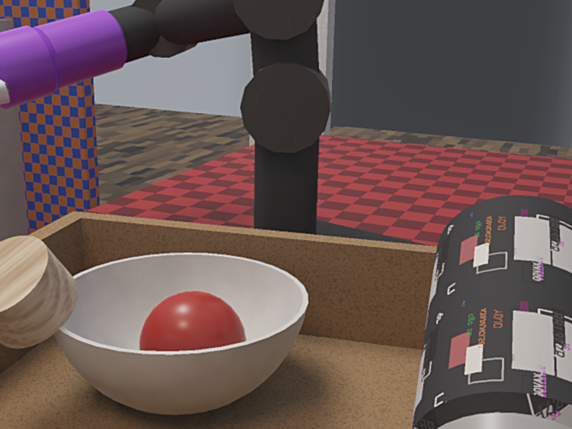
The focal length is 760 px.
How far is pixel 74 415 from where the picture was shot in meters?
0.44

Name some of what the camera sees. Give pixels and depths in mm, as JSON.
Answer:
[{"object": "cylinder", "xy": [19, 292], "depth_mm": 390}, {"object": "bowl", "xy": [184, 374], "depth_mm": 390}]

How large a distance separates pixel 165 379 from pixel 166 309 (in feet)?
0.17

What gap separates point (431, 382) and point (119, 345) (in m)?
0.26

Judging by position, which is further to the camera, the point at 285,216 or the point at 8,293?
the point at 285,216

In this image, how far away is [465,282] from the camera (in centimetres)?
32.4

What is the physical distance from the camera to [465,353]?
29.1 cm

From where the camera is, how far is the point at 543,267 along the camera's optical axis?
0.32 meters

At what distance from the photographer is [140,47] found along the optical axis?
75.8cm

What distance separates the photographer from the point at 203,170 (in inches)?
41.43

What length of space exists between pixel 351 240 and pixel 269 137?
0.11m

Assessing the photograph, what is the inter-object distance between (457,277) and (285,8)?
29.8 centimetres

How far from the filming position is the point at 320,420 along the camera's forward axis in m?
0.44

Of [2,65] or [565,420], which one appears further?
[2,65]

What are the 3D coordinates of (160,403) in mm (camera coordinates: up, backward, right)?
(-102, -407, -67)

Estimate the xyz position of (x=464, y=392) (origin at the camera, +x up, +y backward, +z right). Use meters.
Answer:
(-0.065, -0.276, 0.065)

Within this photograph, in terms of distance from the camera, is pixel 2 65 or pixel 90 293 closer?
pixel 90 293

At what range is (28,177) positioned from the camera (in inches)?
93.27
